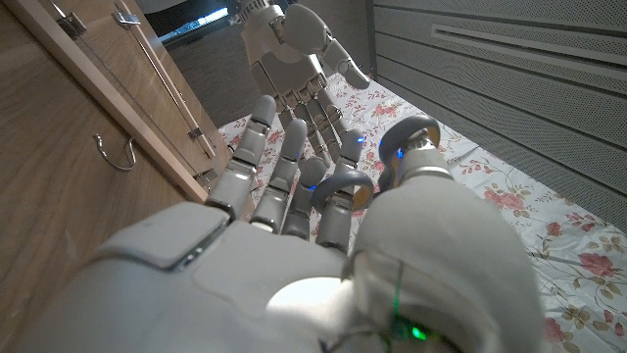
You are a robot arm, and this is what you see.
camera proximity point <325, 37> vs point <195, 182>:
point <325, 37>
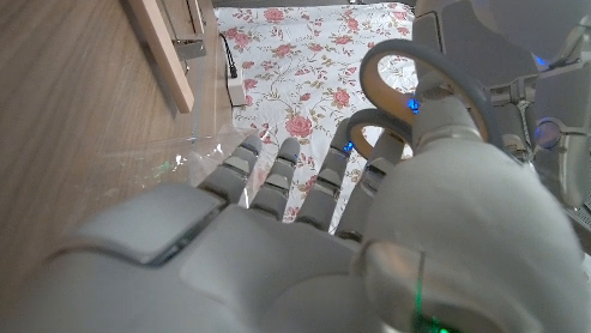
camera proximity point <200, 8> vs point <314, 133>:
point <200, 8>
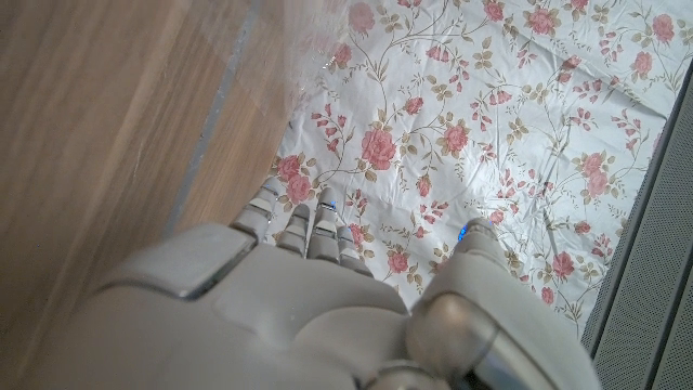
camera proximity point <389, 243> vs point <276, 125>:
point <276, 125>
